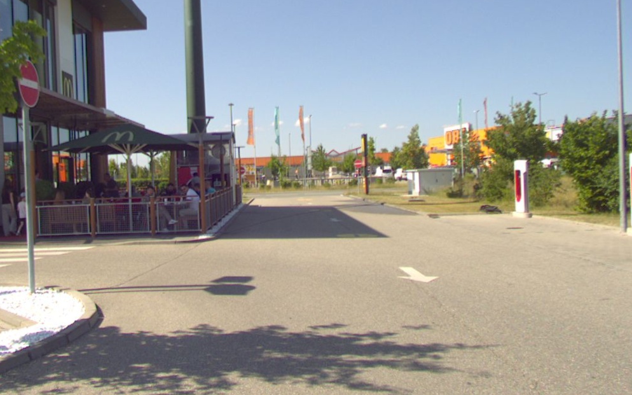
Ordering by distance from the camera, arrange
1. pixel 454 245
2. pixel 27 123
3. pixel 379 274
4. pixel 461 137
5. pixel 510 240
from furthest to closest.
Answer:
pixel 461 137, pixel 510 240, pixel 454 245, pixel 379 274, pixel 27 123

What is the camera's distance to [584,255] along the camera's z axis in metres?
12.6

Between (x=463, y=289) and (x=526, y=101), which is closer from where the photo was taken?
(x=463, y=289)

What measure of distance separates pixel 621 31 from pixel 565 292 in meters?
10.4

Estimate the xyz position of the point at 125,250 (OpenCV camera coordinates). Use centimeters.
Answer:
(-417, 115, 1350)

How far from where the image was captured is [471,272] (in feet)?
33.2

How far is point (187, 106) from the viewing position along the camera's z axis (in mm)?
31335

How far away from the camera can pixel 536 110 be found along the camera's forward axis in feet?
138

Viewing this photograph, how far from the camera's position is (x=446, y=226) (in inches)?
792

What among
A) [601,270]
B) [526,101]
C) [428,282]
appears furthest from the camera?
[526,101]

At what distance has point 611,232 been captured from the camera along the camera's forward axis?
16735mm

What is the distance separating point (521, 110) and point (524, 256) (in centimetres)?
3244

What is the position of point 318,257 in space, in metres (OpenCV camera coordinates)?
(0.00, 1.07, 11.84)

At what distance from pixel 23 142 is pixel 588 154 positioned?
19306 millimetres

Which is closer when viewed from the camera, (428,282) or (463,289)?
(463,289)

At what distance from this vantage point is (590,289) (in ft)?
29.1

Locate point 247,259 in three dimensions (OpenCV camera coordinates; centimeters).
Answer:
(-129, 111, 1167)

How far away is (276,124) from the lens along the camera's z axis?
7617 cm

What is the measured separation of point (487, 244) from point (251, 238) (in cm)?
536

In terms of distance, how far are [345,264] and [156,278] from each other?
3.25 meters

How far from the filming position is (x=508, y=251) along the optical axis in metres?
13.2

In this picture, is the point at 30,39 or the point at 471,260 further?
the point at 471,260

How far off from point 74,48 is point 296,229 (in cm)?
1300
